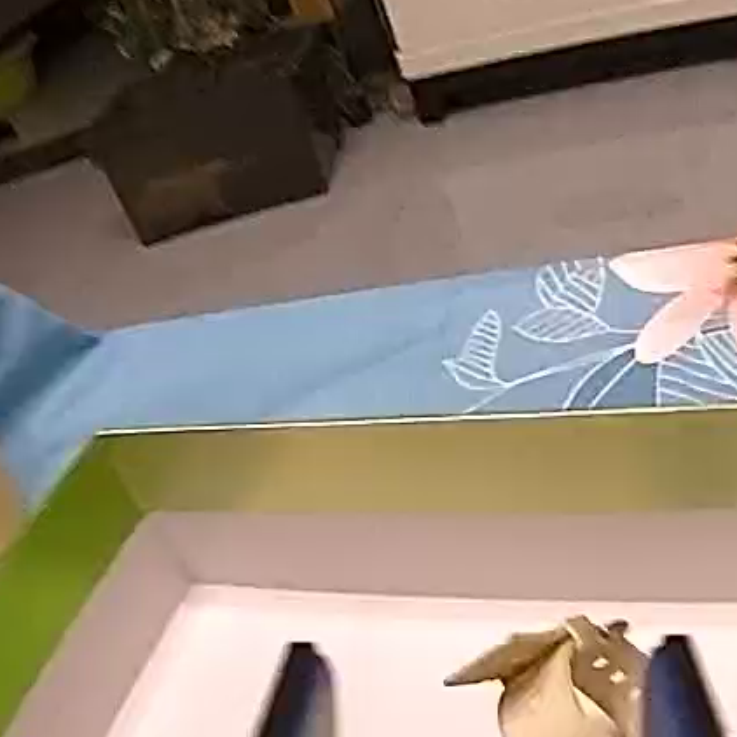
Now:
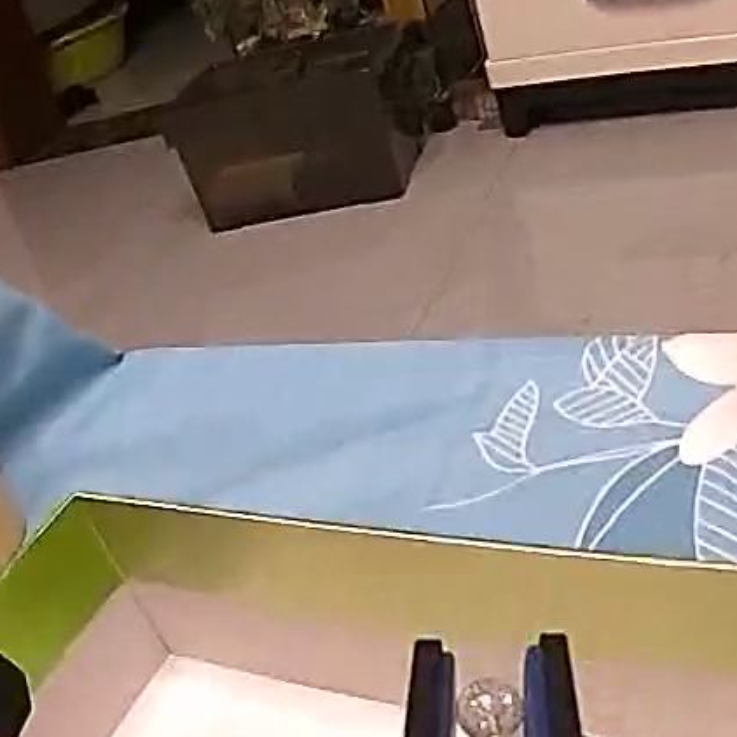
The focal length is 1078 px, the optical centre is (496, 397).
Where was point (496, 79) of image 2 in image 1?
[409, 70]
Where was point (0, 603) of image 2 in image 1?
[35, 539]
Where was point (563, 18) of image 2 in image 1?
[468, 4]
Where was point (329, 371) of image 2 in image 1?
[300, 325]
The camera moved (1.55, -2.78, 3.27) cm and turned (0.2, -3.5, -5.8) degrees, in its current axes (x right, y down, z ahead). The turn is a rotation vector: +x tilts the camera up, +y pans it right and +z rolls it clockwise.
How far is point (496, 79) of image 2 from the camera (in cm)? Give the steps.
In image 1: (409, 70)
Lens distortion: too large to triangulate
Depth ≈ 177.7 cm
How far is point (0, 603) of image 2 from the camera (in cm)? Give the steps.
In image 1: (35, 539)
Lens distortion: too large to triangulate
Depth ≈ 27.7 cm
